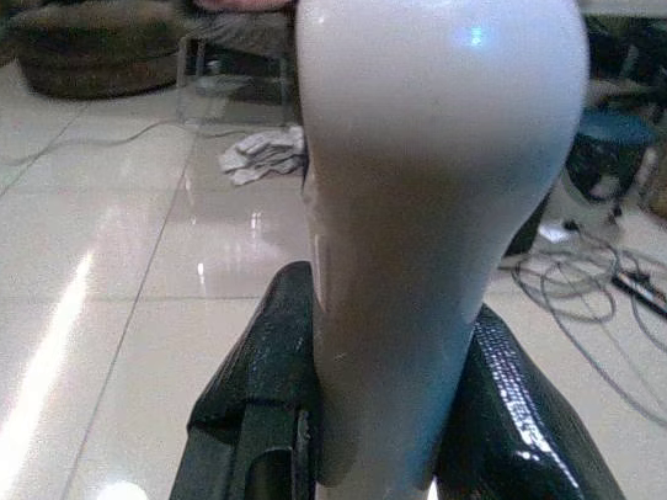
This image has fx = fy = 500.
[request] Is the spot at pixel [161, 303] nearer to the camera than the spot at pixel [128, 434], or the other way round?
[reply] The spot at pixel [128, 434], I think.
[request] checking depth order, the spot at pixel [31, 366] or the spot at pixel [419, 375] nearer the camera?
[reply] the spot at pixel [419, 375]
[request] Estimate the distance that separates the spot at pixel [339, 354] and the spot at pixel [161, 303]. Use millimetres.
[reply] About 1079 mm.
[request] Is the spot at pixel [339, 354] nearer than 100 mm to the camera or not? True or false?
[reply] True
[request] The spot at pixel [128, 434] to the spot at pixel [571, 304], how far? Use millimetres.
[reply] About 932 mm.
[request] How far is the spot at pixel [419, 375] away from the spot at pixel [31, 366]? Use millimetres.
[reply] About 1062 mm.
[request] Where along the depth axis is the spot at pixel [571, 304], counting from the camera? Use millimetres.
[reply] The spot at pixel [571, 304] sits about 1104 mm away.
